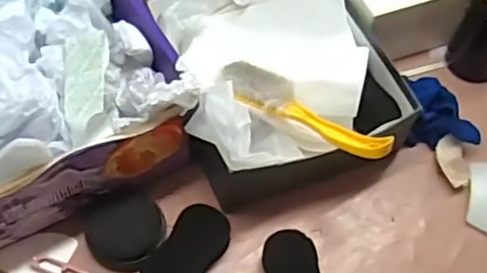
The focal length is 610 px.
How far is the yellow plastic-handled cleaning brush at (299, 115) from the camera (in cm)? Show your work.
Edge pixels: (222, 71), (393, 149)
Actual span parallel to the image plane ≈ 21.8 cm
Span in pixels = √((393 - 222)² + (149 - 71)²) = 188 px
Depth = focal length · actual span / span in pixels = 610 · 21.8 / 188 = 70.7 cm
